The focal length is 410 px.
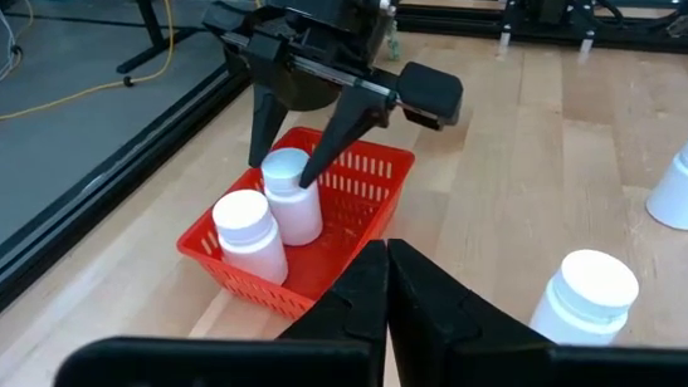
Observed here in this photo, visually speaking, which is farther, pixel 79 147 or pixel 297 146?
pixel 79 147

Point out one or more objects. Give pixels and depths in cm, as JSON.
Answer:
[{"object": "held bottle", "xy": [292, 194], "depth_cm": 28.7}]

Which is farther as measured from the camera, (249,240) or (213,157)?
(213,157)

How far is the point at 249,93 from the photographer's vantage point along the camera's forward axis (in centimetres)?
52.0

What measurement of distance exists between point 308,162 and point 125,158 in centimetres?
22.2

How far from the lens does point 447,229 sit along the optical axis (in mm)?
333

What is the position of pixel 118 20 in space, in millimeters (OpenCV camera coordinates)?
(-1840, -1413, 3239)

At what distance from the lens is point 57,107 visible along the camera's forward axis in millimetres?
2233

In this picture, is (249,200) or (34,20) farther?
(34,20)

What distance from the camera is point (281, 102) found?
0.953 feet

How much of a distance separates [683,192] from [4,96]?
3140 millimetres

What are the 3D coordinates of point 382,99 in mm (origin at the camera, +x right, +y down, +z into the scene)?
(24, -58, 253)

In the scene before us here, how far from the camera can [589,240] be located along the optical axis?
318mm

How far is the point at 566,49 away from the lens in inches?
22.39

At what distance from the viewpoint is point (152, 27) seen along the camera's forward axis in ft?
8.738

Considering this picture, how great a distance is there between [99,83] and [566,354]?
2892 mm

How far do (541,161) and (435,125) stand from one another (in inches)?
6.10

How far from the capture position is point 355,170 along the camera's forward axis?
342mm
